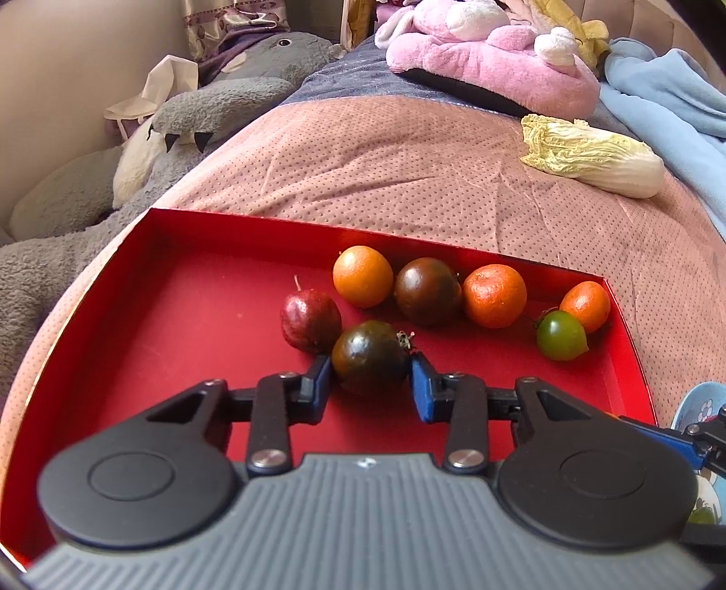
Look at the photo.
Q: Give me the signed offset of the pink plush from the camera along each of the axes x right, y down, z forward, in meters.
A: (0.159, -0.380, 0.427)
